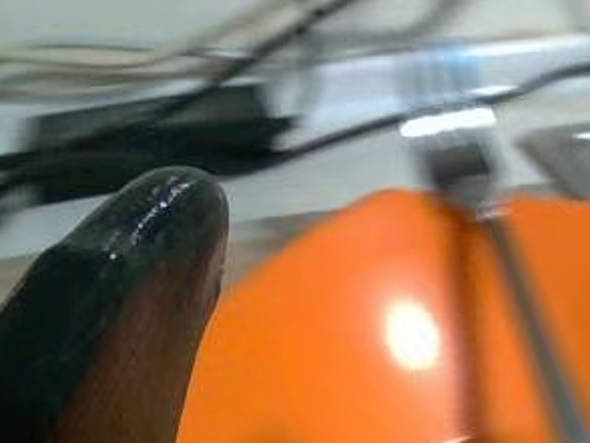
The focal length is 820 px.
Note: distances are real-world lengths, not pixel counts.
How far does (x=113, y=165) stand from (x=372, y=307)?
22.4cm

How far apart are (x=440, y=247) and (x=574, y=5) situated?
31.9 cm

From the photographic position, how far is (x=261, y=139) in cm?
45.1

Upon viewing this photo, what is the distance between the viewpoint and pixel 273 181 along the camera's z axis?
0.443 m

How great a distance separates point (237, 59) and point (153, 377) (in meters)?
0.399

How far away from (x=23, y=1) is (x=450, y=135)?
295 mm

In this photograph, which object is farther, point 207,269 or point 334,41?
point 334,41

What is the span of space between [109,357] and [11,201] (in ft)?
1.266

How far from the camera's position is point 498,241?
237mm

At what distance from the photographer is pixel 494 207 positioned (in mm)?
248

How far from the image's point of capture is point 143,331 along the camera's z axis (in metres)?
0.079

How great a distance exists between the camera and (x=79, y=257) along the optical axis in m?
0.080

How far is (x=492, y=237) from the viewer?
240 mm

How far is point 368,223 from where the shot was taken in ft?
0.848

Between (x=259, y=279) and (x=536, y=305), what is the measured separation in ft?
0.258

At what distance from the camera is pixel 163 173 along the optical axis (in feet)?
0.333

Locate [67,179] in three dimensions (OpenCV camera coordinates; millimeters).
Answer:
(-115, -22, 438)

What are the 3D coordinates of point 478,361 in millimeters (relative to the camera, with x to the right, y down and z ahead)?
(56, 43, 244)

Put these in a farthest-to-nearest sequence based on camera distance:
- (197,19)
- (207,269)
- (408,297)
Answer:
(197,19), (408,297), (207,269)

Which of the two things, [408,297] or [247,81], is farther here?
[247,81]

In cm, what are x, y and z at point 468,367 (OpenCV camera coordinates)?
(5.3, 4.4, 24.4)

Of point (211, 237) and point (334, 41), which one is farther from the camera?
point (334, 41)

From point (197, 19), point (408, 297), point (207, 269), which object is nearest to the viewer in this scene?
point (207, 269)
